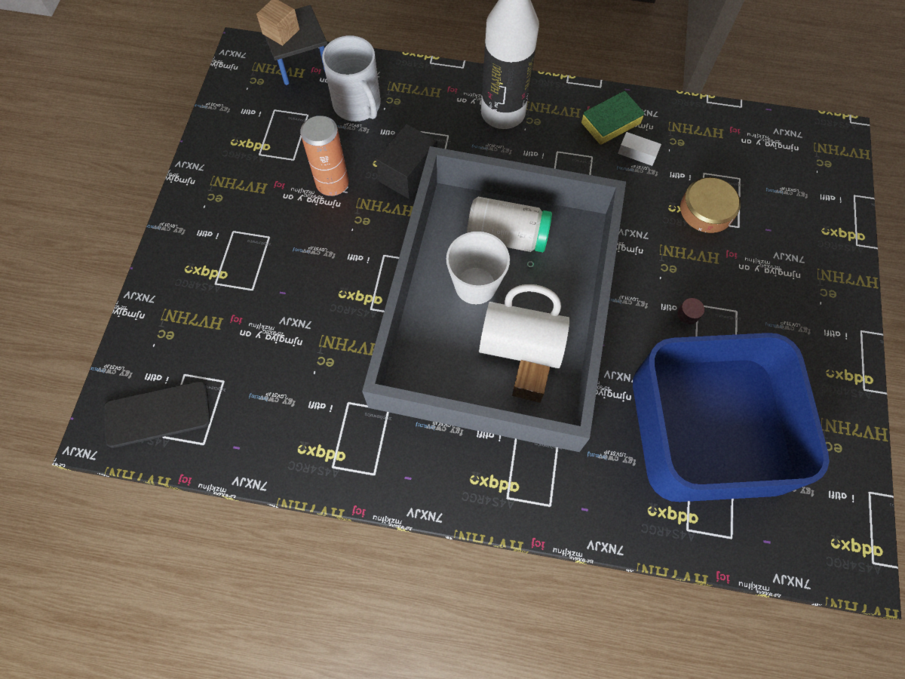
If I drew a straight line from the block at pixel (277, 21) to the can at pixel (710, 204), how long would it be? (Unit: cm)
73.5

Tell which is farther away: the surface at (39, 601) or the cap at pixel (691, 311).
surface at (39, 601)

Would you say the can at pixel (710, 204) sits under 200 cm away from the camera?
Yes

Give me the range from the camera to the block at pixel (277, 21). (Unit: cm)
110.7

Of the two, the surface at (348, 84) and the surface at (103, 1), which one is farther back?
surface at (103, 1)

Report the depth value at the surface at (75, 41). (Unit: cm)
220.0

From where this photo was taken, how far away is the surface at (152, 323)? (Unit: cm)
103.2

